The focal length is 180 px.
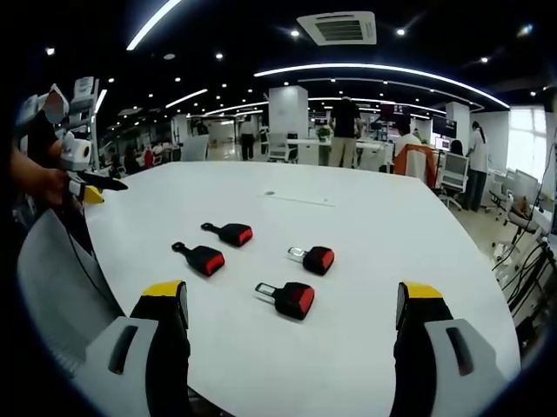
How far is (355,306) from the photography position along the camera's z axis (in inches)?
9.17

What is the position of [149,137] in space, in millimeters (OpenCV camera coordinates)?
(-4607, -2277, 4717)

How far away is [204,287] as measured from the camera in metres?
0.27

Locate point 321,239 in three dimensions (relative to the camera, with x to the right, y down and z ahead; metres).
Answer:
(0.085, 0.080, 0.414)

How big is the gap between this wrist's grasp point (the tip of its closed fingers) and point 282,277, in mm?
190

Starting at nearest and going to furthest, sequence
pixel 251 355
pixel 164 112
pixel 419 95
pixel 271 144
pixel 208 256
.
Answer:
pixel 251 355 → pixel 208 256 → pixel 271 144 → pixel 419 95 → pixel 164 112

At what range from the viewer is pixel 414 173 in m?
2.02

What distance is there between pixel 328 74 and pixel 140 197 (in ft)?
17.68

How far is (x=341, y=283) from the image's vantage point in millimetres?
281

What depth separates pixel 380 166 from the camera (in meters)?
2.97

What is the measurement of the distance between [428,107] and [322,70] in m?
4.01

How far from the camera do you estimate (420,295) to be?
0.07 m

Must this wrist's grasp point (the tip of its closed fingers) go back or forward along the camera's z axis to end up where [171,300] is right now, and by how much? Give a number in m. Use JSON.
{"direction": "back", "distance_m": 0.050}

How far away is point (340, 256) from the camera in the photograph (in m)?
0.35

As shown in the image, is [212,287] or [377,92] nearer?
[212,287]

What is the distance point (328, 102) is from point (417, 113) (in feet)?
10.61

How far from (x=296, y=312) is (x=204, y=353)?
139 mm

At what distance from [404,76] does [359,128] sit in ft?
9.35

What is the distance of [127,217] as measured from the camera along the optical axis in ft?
1.68

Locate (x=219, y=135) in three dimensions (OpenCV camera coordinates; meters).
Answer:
(-2.355, -2.493, 6.080)

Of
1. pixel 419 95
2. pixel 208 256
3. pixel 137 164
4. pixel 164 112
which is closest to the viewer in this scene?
pixel 208 256

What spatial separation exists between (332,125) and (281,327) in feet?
10.52

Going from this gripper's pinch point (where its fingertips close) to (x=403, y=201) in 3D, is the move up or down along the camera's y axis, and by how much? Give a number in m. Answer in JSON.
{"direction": "up", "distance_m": 0.072}

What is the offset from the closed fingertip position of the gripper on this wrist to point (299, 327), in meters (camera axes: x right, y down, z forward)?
(0.016, 0.105, 0.082)

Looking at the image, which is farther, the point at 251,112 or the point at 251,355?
the point at 251,112

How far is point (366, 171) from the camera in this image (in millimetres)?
1095

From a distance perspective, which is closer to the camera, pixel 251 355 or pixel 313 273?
pixel 251 355
